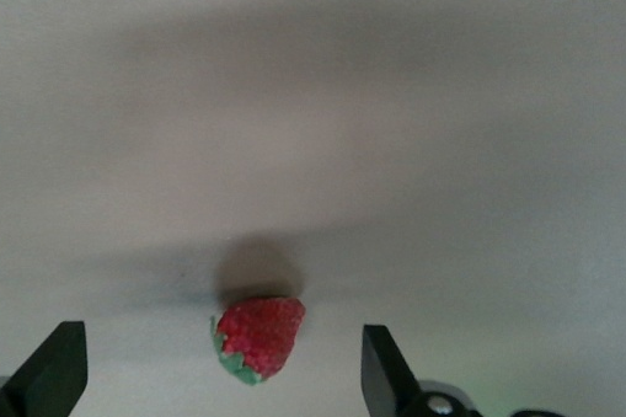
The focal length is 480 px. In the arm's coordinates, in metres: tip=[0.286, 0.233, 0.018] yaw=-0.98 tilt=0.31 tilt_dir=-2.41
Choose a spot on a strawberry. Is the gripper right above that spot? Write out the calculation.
Strawberry: at (255, 332)
Going straight down, the gripper lands at: (228, 309)
Error right in the image ≈ 0.009 m
Error up in the image ≈ -0.006 m
Image right, in the arm's axes = (cos(yaw), sin(yaw)) = (cos(-0.98), sin(-0.98)) = (0.557, -0.830)
Image up, in the arm's axes = (-sin(yaw), cos(yaw)) = (0.830, 0.557)
Move = error right × image right + error up × image up = 0.009 × (0.557, -0.830) + (-0.006) × (0.830, 0.557) = (0.000, -0.011) m
Goal = tip + move = (0.286, 0.233) + (0.000, -0.011) = (0.286, 0.222) m
Length of the move = √(0.000² + (-0.011)²) = 0.011 m
Lined up (within 0.02 m)? 0.011 < 0.02, so yes
